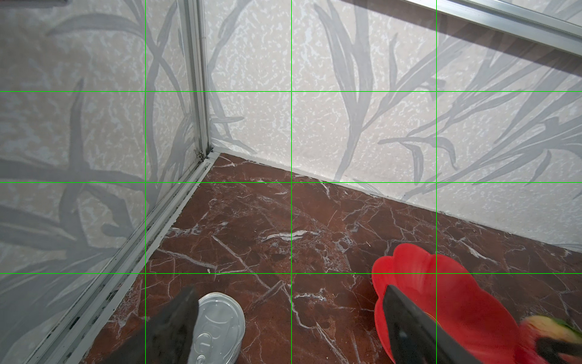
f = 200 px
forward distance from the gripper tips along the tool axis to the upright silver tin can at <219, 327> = 3.3 inches
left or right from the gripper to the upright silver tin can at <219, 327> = Left
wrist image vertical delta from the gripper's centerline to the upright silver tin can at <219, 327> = 6.6 inches down
